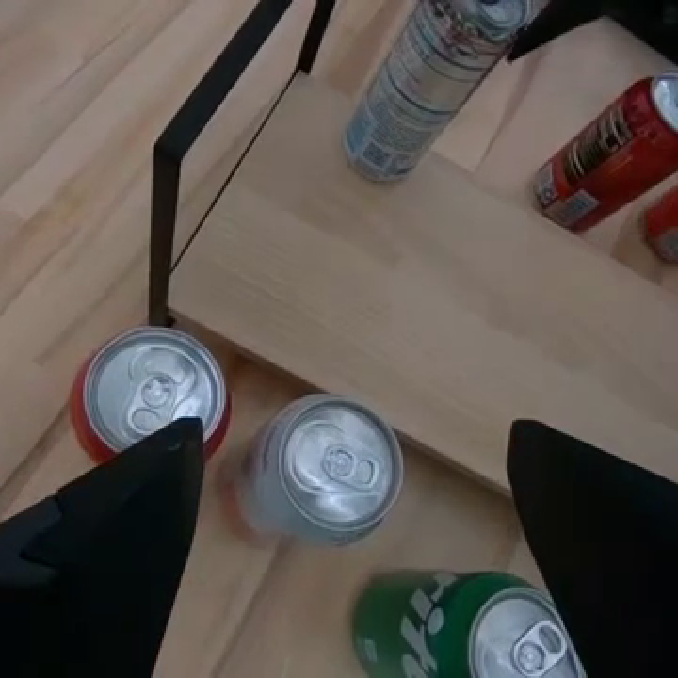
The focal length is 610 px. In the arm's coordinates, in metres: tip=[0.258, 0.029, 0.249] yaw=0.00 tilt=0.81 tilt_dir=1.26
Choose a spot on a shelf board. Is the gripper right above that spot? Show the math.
Shelf board: pixel (403, 290)
Going straight down, the gripper lands at: (184, 558)
Offset right in the picture ~ 0.117 m
Offset up in the picture ~ 0.158 m
Picture right, in the arm's axes = (cos(yaw), sin(yaw)) = (cos(0.00), sin(0.00)) = (1.000, 0.000)
Picture up, in the arm's axes = (-sin(yaw), cos(yaw)) = (0.000, 1.000)
Move = offset right * picture right + offset up * picture up = 0.117 * (1.000, 0.000) + 0.158 * (0.000, 1.000) = (0.117, 0.158) m
Target = tip + move = (0.258, 0.029) + (0.117, 0.158) = (0.375, 0.187) m
Distance to move = sqrt(0.117**2 + 0.158**2) = 0.197 m
Lined up (within 0.02 m)? 0.197 >= 0.02, so no
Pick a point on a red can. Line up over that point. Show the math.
Red can: pixel (147, 379)
Going straight down, the gripper lands at: (184, 558)
Offset right in the picture ~ -0.034 m
Offset up in the picture ~ 0.058 m
Picture right, in the arm's axes = (cos(yaw), sin(yaw)) = (cos(0.00), sin(0.00)) = (1.000, 0.000)
Picture up, in the arm's axes = (-sin(yaw), cos(yaw)) = (0.000, 1.000)
Move = offset right * picture right + offset up * picture up = -0.034 * (1.000, 0.000) + 0.058 * (0.000, 1.000) = (-0.034, 0.058) m
Target = tip + move = (0.258, 0.029) + (-0.034, 0.058) = (0.224, 0.087) m
Distance to move = sqrt((-0.034)**2 + 0.058**2) = 0.067 m
Already lined up (within 0.02 m)? 0.067 >= 0.02, so no
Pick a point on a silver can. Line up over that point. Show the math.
Silver can: pixel (458, 34)
Going straight down, the gripper lands at: (184, 558)
Offset right in the picture ~ 0.090 m
Offset up in the picture ~ 0.226 m
Picture right, in the arm's axes = (cos(yaw), sin(yaw)) = (cos(0.00), sin(0.00)) = (1.000, 0.000)
Picture up, in the arm's axes = (-sin(yaw), cos(yaw)) = (0.000, 1.000)
Move = offset right * picture right + offset up * picture up = 0.090 * (1.000, 0.000) + 0.226 * (0.000, 1.000) = (0.090, 0.226) m
Target = tip + move = (0.258, 0.029) + (0.090, 0.226) = (0.348, 0.255) m
Distance to move = sqrt(0.090**2 + 0.226**2) = 0.243 m
Already lined up (within 0.02 m)? 0.243 >= 0.02, so no
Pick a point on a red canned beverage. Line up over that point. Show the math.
Red canned beverage: pixel (646, 134)
Going straight down, the gripper lands at: (184, 558)
Offset right in the picture ~ 0.266 m
Offset up in the picture ~ 0.261 m
Picture right, in the arm's axes = (cos(yaw), sin(yaw)) = (cos(0.00), sin(0.00)) = (1.000, 0.000)
Picture up, in the arm's axes = (-sin(yaw), cos(yaw)) = (0.000, 1.000)
Move = offset right * picture right + offset up * picture up = 0.266 * (1.000, 0.000) + 0.261 * (0.000, 1.000) = (0.266, 0.261) m
Target = tip + move = (0.258, 0.029) + (0.266, 0.261) = (0.524, 0.290) m
Distance to move = sqrt(0.266**2 + 0.261**2) = 0.373 m
Already lined up (within 0.02 m)? 0.373 >= 0.02, so no
